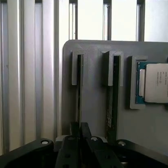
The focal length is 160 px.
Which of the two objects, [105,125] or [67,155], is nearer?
[67,155]

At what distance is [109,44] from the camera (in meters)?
0.18

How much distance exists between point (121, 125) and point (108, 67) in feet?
0.23

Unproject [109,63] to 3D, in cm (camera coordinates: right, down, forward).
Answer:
(2.6, -2.1, 16.6)

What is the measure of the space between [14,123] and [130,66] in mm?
148

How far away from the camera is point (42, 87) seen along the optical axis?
0.19m

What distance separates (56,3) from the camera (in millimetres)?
183

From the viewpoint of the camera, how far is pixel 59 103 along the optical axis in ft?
0.61

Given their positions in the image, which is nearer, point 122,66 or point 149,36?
point 122,66

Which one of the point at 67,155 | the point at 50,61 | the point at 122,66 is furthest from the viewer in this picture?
the point at 50,61

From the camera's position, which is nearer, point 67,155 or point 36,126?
point 67,155

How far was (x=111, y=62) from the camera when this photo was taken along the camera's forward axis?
166mm

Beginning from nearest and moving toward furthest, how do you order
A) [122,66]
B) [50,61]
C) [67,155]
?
[67,155] < [122,66] < [50,61]

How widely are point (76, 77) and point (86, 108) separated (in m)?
0.04

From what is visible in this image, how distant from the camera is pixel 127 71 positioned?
186 mm

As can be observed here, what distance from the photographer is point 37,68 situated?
0.607 feet

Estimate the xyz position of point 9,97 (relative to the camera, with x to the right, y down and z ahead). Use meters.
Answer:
(-0.089, 0.016, 0.182)

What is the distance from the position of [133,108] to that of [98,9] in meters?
0.12

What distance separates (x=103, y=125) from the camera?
0.616 ft

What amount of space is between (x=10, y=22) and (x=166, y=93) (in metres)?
0.19

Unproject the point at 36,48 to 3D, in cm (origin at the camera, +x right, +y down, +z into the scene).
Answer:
(-5.6, -4.2, 18.4)

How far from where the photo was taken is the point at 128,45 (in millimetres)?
187

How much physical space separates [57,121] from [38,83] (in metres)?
0.05
